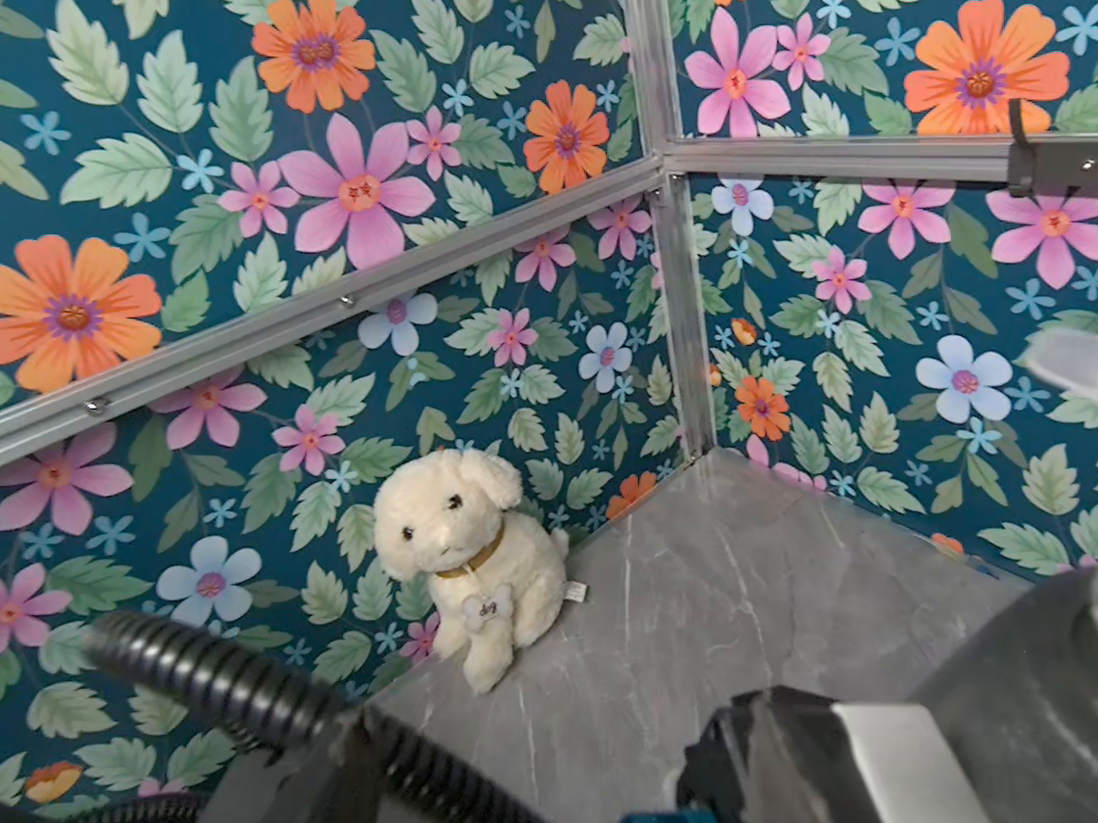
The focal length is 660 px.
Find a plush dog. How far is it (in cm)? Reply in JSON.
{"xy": [449, 527], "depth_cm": 64.1}
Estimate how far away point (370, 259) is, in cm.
64.2
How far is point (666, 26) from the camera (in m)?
0.748
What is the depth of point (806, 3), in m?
0.616
